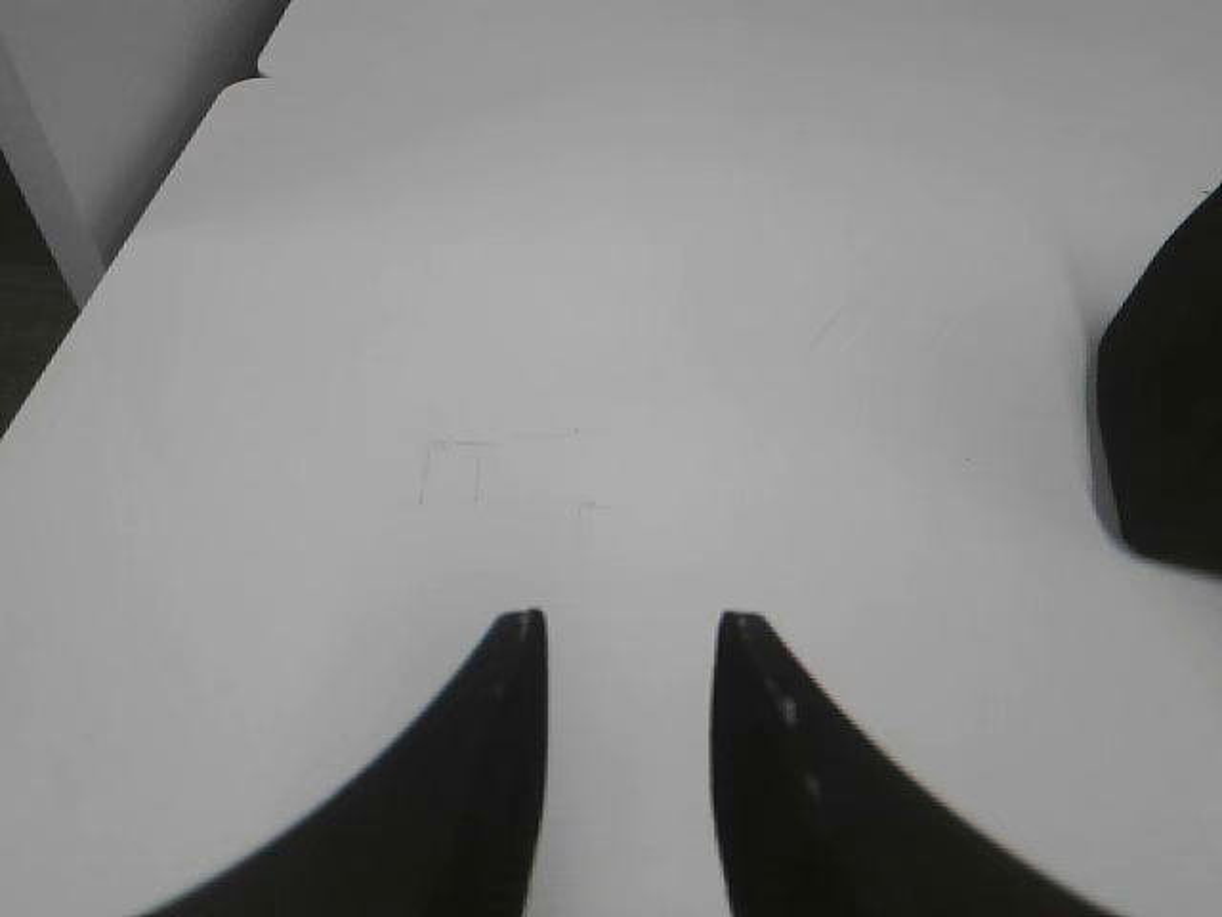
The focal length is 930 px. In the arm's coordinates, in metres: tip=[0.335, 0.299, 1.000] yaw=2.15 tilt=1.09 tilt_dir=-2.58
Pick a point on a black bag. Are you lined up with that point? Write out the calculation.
Black bag: pixel (1165, 423)
Going straight down, the gripper lands: below the picture
Error right in the picture: about 0.226 m
Error up in the picture: about 0.206 m
Picture right, in the arm's axes = (cos(yaw), sin(yaw)) = (cos(2.15), sin(2.15)) = (-0.547, 0.837)
Picture up, in the arm's axes = (-sin(yaw), cos(yaw)) = (-0.837, -0.547)
Move = error right * picture right + error up * picture up = 0.226 * (-0.547, 0.837) + 0.206 * (-0.837, -0.547) = (-0.296, 0.076) m
Target = tip + move = (0.335, 0.299) + (-0.296, 0.076) = (0.039, 0.375) m
Length of the move = sqrt((-0.296)^2 + 0.076^2) = 0.306 m
Lined up (within 0.02 m)? 0.306 >= 0.02, so no
